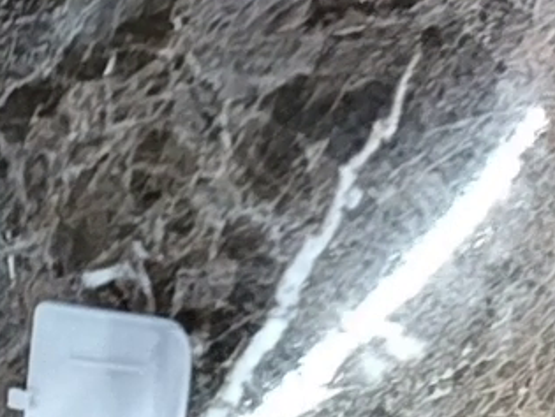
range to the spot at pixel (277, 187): 13.4 centimeters
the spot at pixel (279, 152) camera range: 13.3 centimeters
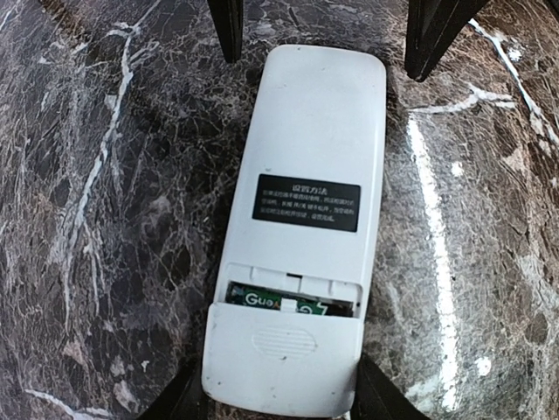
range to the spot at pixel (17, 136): 15.4 centimeters
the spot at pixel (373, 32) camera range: 13.9 centimeters
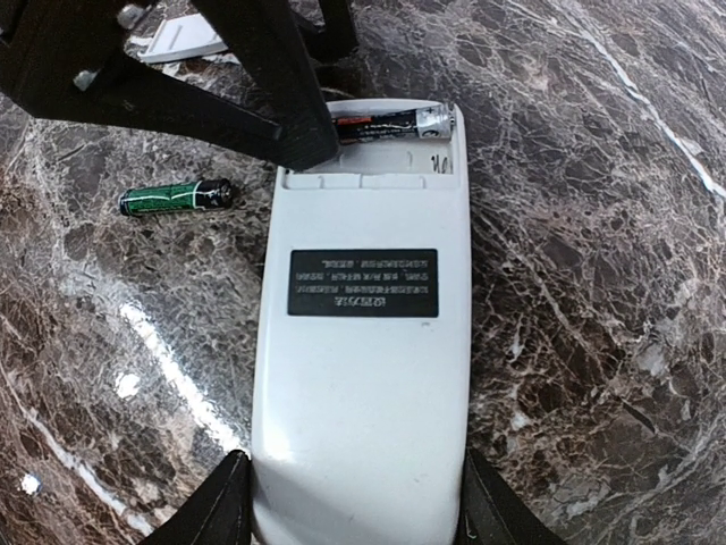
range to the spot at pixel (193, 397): 10.9 centimeters
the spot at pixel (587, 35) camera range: 13.4 centimeters
